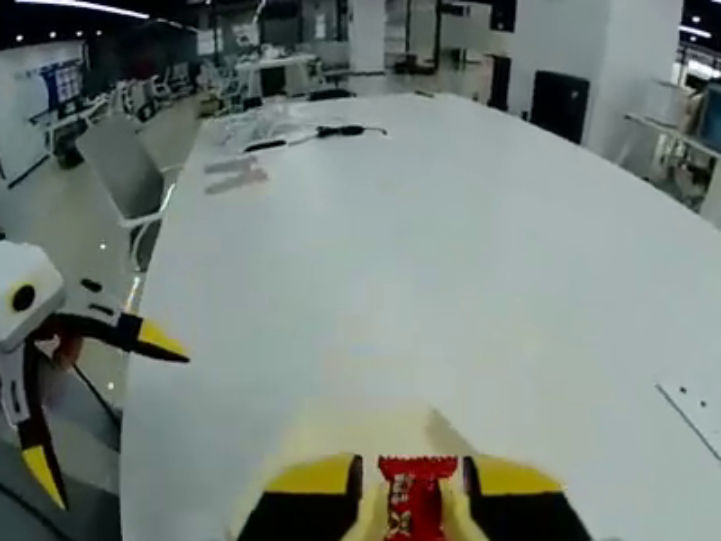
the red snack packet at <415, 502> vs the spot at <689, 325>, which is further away That's the spot at <689, 325>.
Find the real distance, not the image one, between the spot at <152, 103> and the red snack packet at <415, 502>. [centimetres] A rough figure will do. roughly 727 cm
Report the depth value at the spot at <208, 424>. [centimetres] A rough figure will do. Estimated at 33 cm.
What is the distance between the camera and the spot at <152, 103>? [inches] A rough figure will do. 218 in, roughly.
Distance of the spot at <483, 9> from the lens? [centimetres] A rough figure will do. Roughly 494 cm.
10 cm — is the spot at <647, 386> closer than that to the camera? No.
